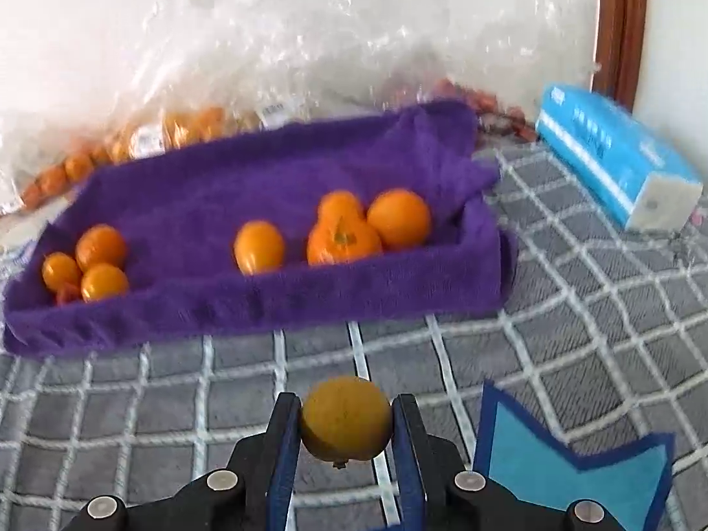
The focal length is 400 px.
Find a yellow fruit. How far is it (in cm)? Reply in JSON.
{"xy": [347, 417], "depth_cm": 10.5}
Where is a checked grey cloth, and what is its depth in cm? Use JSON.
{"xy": [617, 335], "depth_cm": 18.8}
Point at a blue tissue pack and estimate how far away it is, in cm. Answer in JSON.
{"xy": [649, 189], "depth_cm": 21.6}
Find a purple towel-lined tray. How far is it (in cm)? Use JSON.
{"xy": [178, 206], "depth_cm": 32.2}
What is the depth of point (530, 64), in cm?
37.4
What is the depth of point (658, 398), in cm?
15.5
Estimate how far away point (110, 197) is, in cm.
32.6
